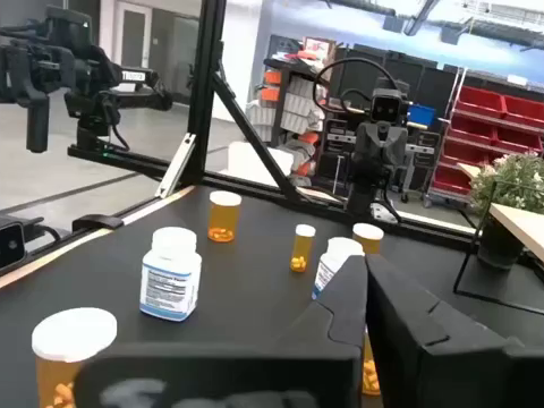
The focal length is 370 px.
Prompt: remaining fingertip advance to the white cap at (74, 333), in metres? Leave out the unit.
Response: 0.092

Prompt: To get the tool pointing straight at the white cap at (74, 333), which way do I go and by how much, in metres? Leave out the unit. Positive means right and down.
Response: -0.172, +0.102

